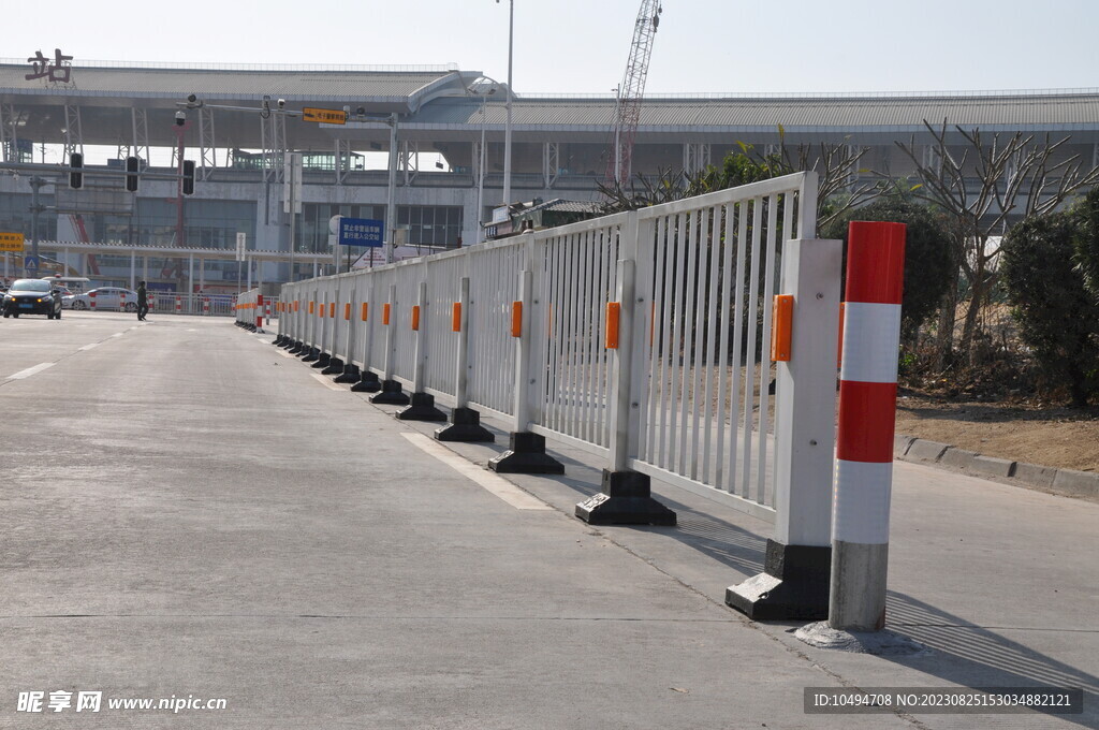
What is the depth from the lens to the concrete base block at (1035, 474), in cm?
1108.6
